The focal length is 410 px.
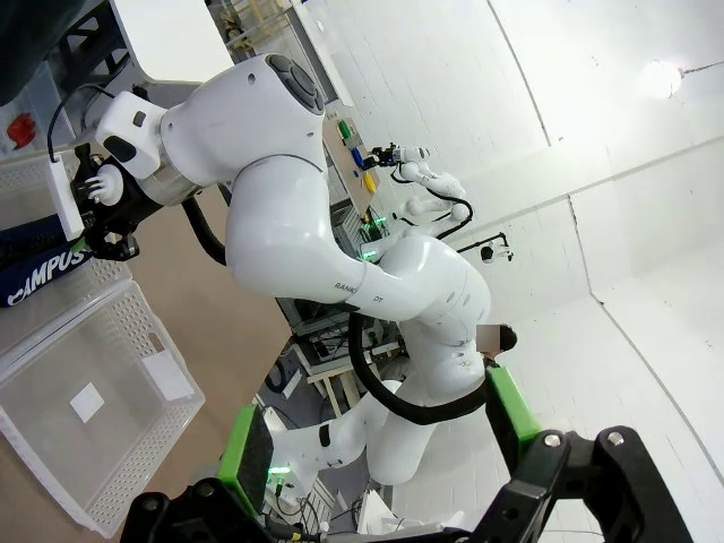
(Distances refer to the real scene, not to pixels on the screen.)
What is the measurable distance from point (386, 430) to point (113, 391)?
53.1 cm

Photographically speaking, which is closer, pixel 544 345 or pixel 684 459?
pixel 684 459

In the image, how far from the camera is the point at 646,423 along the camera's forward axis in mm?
2349

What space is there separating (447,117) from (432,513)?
355.7 centimetres

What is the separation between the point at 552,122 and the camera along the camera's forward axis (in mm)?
3691

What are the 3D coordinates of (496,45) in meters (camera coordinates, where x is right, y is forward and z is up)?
(1.296, 3.470, 2.295)

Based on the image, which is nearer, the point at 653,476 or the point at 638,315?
the point at 653,476

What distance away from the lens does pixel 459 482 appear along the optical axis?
283.9 centimetres

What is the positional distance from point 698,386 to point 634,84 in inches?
120.85

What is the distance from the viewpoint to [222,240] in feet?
2.978

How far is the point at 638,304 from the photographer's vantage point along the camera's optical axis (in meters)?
3.662

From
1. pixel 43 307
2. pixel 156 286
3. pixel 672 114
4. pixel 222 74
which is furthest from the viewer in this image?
pixel 672 114

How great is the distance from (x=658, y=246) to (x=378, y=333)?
3.653m

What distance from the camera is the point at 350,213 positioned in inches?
100.90

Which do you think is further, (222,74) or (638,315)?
(638,315)

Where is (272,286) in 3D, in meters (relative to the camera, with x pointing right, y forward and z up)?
(-0.082, 0.356, -0.008)

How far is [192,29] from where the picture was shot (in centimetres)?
104.5

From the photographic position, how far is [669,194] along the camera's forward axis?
370.9cm

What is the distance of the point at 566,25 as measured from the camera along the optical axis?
3243mm

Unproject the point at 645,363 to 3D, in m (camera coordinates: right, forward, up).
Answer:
(2.399, 2.888, -0.732)

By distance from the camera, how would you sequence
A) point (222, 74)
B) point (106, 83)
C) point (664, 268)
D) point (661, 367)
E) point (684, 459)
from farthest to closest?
1. point (664, 268)
2. point (661, 367)
3. point (684, 459)
4. point (106, 83)
5. point (222, 74)

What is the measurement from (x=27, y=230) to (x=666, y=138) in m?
5.080

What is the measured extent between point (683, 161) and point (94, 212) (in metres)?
5.185
